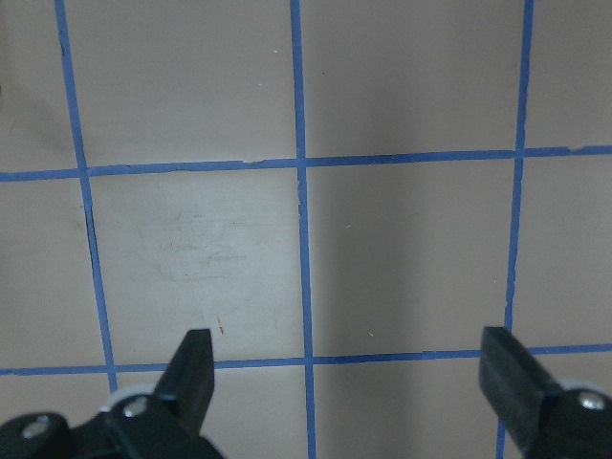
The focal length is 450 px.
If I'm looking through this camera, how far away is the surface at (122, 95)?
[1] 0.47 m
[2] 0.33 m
[1] 0.47 m
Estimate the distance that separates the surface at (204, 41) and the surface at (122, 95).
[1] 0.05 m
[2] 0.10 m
[2] 0.10 m
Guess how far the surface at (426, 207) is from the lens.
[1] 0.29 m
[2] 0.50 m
[2] 0.50 m
